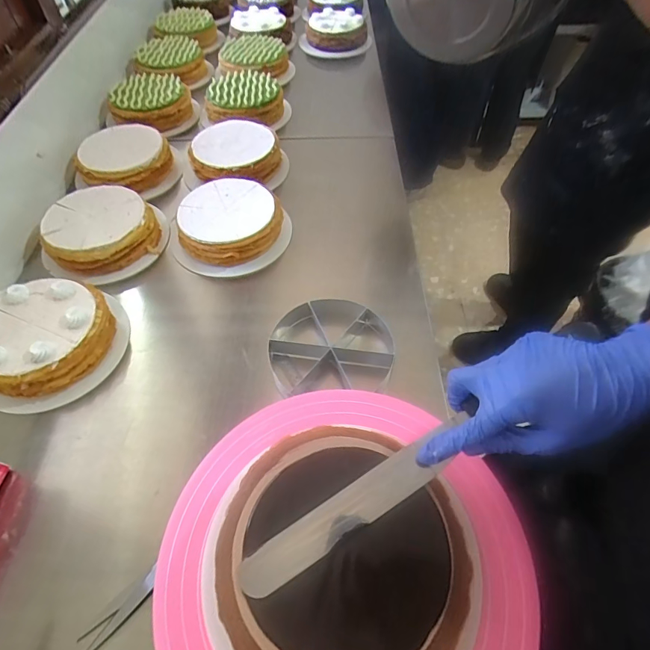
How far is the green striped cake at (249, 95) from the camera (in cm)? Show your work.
Opposite edges: (204, 99), (283, 99)
Physical span ≈ 18.3 cm
Apparent span = 283 − 204 = 79 px
Focal length ≈ 420 px
Depth = focal length × physical span / apparent span = 420 × 18.3 / 79 = 97.3 cm
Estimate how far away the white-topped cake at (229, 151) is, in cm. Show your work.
Opposite edges: (188, 151), (281, 151)
Physical span ≈ 18.9 cm
Apparent span = 281 − 188 = 93 px
Depth = focal length × physical span / apparent span = 420 × 18.9 / 93 = 85.4 cm
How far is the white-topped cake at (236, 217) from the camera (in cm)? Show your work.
Opposite edges: (176, 221), (282, 221)
Physical span ≈ 18.5 cm
Apparent span = 282 − 176 = 106 px
Depth = focal length × physical span / apparent span = 420 × 18.5 / 106 = 73.3 cm
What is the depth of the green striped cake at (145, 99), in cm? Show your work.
Opposite edges: (107, 102), (191, 102)
Physical span ≈ 19.5 cm
Apparent span = 191 − 107 = 84 px
Depth = focal length × physical span / apparent span = 420 × 19.5 / 84 = 97.5 cm
